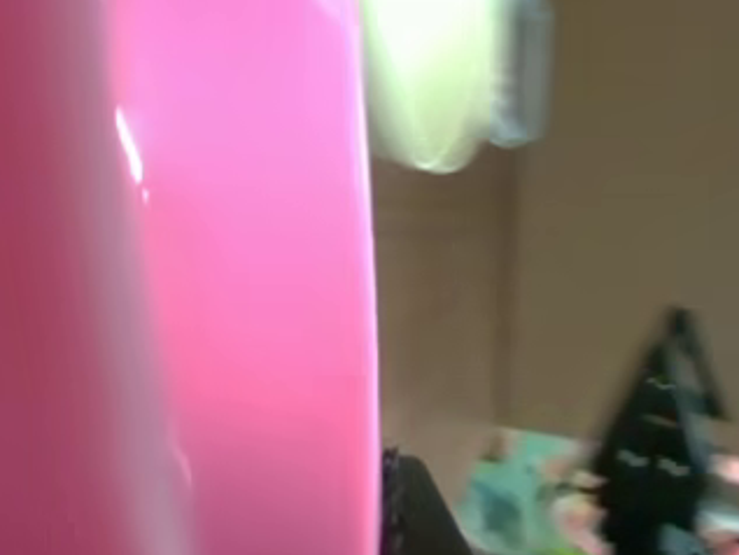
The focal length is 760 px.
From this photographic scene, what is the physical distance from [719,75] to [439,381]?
52.5 cm

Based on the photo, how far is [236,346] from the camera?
0.074 metres

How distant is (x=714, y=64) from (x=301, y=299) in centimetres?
93.9

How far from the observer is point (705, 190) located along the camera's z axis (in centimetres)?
90.8

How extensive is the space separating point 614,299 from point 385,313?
552 mm

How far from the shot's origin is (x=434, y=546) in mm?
70

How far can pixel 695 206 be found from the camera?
91.5cm

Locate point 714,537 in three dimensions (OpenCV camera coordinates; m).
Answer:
(0.195, 0.146, 0.434)

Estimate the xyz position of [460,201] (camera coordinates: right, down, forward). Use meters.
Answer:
(0.080, -0.068, 0.669)

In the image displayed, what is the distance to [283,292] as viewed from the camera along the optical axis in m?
0.078

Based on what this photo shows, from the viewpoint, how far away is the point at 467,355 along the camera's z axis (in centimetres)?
77.1

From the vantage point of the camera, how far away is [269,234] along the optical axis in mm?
78

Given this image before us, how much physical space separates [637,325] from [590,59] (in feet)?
1.132

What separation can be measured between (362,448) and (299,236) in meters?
0.023

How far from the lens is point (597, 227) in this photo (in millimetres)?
976

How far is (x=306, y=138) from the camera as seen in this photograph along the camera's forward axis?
80 mm

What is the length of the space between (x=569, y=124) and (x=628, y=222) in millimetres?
147

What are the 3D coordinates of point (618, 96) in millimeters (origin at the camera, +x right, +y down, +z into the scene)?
(315, -229, 938)
